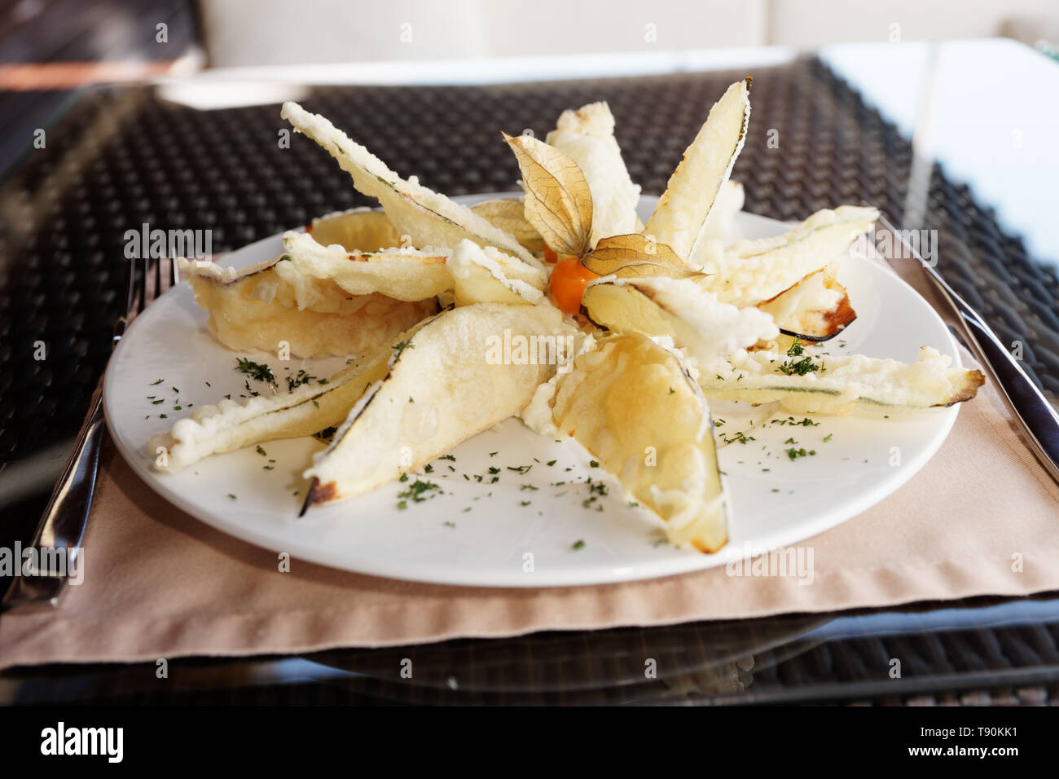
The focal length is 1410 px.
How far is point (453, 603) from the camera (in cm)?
44.4
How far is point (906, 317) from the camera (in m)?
0.565
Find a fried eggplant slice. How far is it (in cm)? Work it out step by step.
Position in the image: (841, 380)
Opposite edges: (699, 377), (983, 381)
Apparent size = √((983 − 699)² + (381 − 377)²) = 284 px
Real size ≈ 9.9 cm
Depth = focal length × real size / apparent size = 1410 × 9.9 / 284 = 49.2 cm
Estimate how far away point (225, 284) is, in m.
0.539
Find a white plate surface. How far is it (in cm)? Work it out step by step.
Position in the image: (517, 507)
Opposite edges: (129, 462), (936, 450)
Apparent size = √((936 − 129)² + (462 − 450)²) = 807 px
Real size ≈ 26.4 cm
Depth = focal length × real size / apparent size = 1410 × 26.4 / 807 = 46.1 cm
